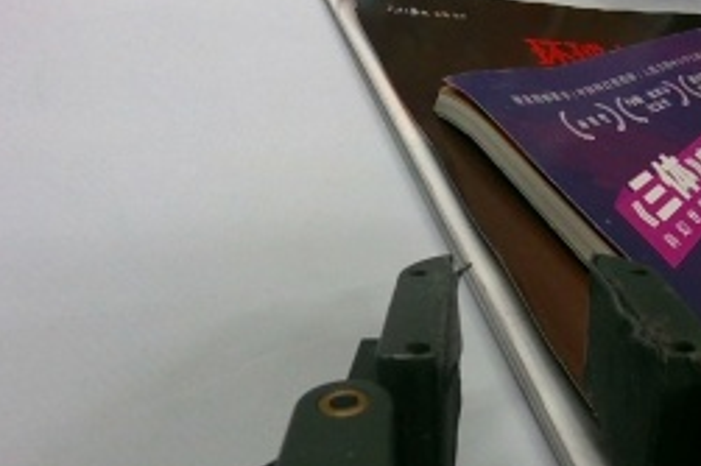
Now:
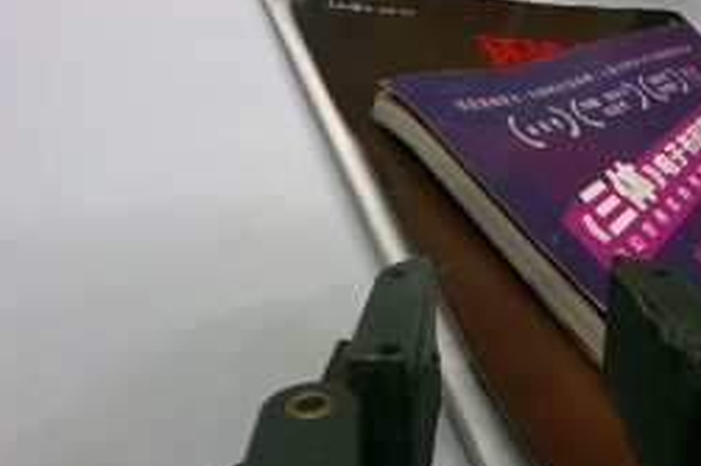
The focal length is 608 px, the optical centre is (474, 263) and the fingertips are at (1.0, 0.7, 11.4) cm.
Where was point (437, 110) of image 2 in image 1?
[496, 104]
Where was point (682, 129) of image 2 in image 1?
out of view
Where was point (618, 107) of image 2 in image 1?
[660, 104]
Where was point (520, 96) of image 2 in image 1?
[569, 93]
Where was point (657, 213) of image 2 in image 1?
out of view
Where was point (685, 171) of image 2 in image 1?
out of view
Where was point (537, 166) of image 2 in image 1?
[588, 156]
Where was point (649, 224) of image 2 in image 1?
[694, 212]
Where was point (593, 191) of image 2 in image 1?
[641, 180]
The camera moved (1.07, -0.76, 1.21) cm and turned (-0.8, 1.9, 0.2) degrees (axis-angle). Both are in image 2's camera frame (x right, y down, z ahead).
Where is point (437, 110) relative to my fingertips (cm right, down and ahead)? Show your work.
Match in image 1: (496, 104)
Lens distortion: small
Corrected for the turn = (496, 104) rotated by (0.8, -1.9, -0.2) degrees = (475, 95)
Parallax in x = 475 - 437 = 38 px
Pixels from centre = 475 - 474 = 1 px
Depth = (focal length * move right - pixels from centre * move ahead) / parallax = (608 * 1.07 - 1 * 1.21) / 38 = (650.56 - 1.21) / 38 = 649.35 / 38 = 17.1 cm
Right of the camera = (x - centre x) * depth / focal length = (437 - 474) * 17.1 / 608 = -1.0 cm
Down from the camera = (y - centre y) * depth / focal length = (110 - 263) * 17.1 / 608 = -4.3 cm
Offset = (right, down, depth) - fingertips = (-1.0, -4.3, 17.1) - (1.0, 0.7, 11.4) = (-2.0, -5.0, 5.7) cm
Between the fingers? no
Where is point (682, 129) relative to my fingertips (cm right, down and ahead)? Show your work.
Match in image 1: out of view, so can't triangulate
Estimated depth ~ 21.1 cm
Right of the camera = (x - centre x) * depth / focal length = (682 - 474) * 21.1 / 608 = 7.2 cm
Down from the camera = (y - centre y) * depth / focal length = (129 - 263) * 21.1 / 608 = -4.7 cm
Offset = (right, down, depth) - fingertips = (7.2, -4.7, 21.1) - (1.0, 0.7, 11.4) = (6.2, -5.4, 9.7) cm
Between the fingers? no
